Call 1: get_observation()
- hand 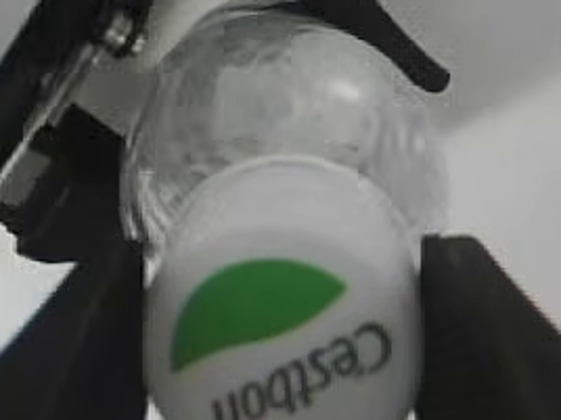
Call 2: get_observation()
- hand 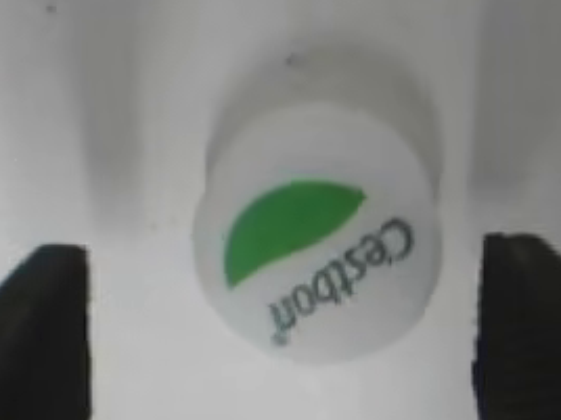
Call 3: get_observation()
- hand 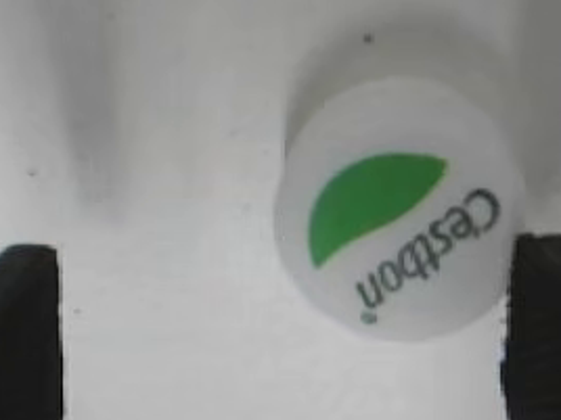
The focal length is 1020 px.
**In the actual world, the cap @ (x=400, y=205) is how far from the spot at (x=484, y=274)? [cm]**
1.4

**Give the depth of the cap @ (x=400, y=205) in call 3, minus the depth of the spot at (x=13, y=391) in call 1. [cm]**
3.0

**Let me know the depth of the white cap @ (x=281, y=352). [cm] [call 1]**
11.0

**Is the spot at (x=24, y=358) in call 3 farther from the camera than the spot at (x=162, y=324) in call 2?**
No

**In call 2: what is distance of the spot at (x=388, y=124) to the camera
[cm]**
12.6

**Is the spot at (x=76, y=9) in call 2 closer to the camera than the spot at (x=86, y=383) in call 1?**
No

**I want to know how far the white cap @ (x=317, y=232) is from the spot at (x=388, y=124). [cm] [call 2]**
1.7

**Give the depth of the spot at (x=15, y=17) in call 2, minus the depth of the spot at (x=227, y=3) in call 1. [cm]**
-15.0

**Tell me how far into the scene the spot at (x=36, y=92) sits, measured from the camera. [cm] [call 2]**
12.9

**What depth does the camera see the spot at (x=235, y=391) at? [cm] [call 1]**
11.2

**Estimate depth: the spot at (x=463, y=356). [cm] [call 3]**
14.2

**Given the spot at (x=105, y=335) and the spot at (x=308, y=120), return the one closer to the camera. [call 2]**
spot at (x=308, y=120)

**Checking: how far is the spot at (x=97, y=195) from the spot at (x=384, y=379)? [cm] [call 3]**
4.7

